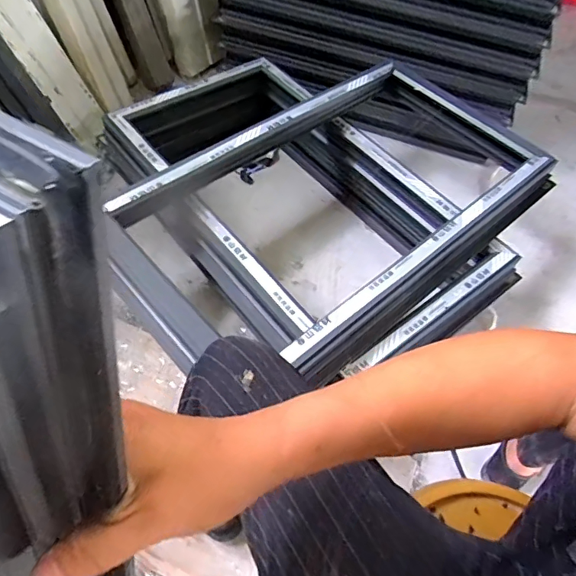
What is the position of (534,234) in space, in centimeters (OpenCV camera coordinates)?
(66.6, -14.6, 130.6)

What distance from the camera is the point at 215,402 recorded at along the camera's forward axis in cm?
49.5

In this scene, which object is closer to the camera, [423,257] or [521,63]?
[423,257]

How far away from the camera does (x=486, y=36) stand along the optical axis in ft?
3.986

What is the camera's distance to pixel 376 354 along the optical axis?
83.2cm

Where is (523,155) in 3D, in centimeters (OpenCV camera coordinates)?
(52.6, -29.6, 107.9)

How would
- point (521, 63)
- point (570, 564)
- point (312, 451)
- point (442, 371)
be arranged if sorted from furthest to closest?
point (521, 63) > point (570, 564) > point (442, 371) > point (312, 451)

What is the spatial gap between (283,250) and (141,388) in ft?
1.555

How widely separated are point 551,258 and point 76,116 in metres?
1.293

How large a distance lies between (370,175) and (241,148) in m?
0.362

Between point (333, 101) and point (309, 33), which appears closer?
point (333, 101)

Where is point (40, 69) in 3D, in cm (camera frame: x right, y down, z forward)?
(-59.3, -52.5, 116.0)

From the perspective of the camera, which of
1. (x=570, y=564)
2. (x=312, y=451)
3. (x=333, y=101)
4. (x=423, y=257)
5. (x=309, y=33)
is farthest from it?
(x=309, y=33)

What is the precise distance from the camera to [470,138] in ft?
3.816

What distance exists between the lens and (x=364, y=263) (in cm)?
121.8

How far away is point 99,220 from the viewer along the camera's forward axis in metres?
0.836

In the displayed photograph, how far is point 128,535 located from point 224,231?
0.807m

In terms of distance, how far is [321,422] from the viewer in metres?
0.259

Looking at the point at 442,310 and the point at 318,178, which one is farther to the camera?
the point at 318,178

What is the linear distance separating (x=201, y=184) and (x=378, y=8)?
71.6 centimetres

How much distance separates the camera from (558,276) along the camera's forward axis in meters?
1.258

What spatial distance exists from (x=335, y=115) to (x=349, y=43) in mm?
345

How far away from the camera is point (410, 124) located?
4.850 feet
